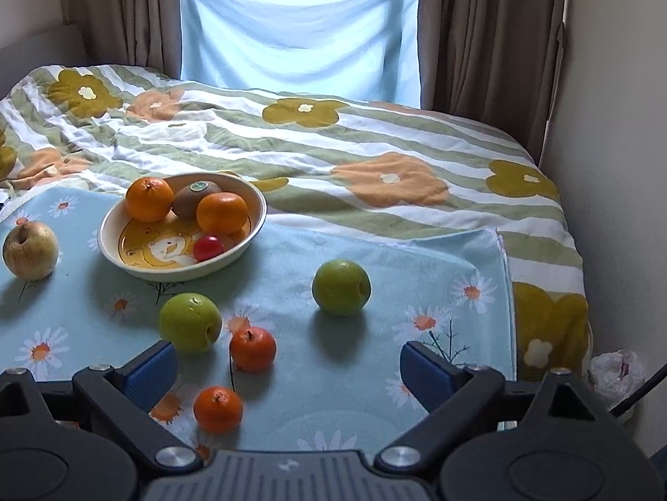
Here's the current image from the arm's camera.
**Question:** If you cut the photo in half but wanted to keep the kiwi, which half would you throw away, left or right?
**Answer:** right

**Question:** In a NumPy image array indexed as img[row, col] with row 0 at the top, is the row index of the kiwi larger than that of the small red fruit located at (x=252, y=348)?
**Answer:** no

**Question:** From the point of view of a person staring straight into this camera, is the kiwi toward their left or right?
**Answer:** right

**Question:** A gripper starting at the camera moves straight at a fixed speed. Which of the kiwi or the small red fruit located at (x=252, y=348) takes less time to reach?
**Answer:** the small red fruit

